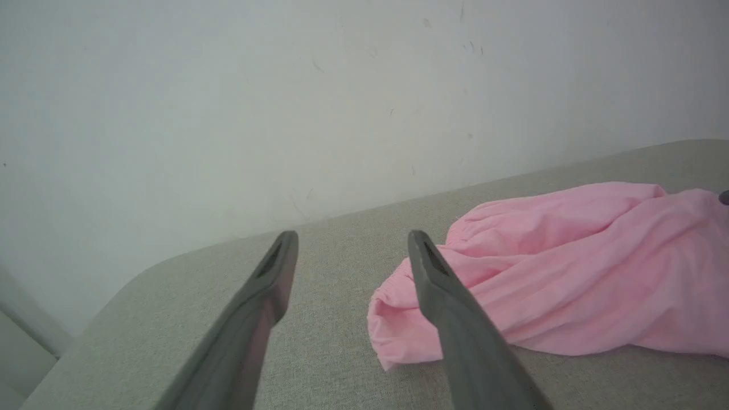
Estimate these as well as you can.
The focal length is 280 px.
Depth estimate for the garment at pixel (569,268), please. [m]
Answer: approximately 0.192m
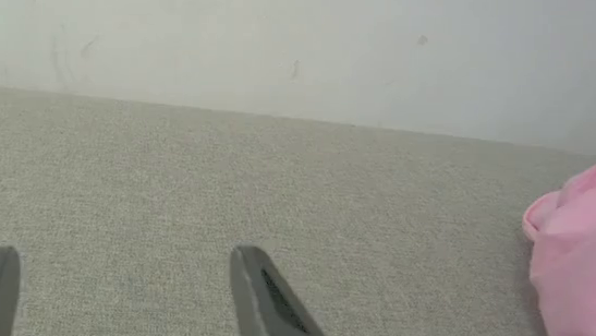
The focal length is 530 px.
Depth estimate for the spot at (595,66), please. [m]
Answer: approximately 0.699m
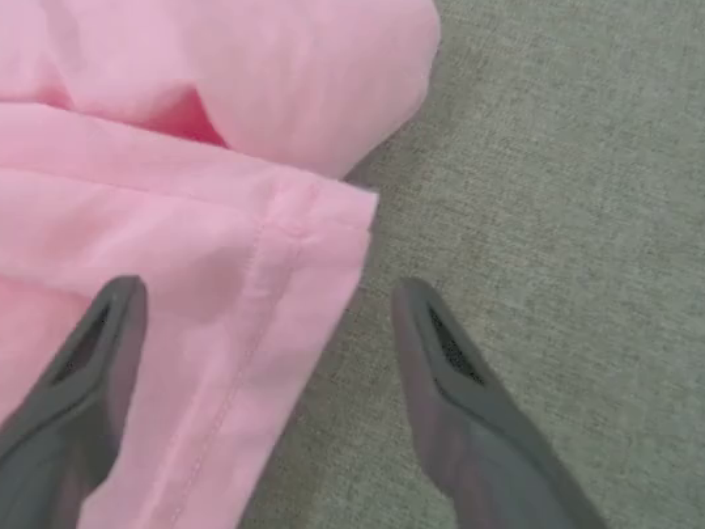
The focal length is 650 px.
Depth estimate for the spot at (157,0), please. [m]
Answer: approximately 0.146m
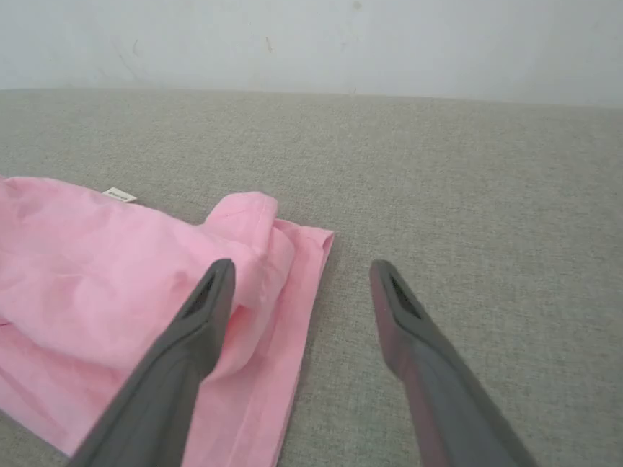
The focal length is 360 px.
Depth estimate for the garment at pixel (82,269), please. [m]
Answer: approximately 0.182m
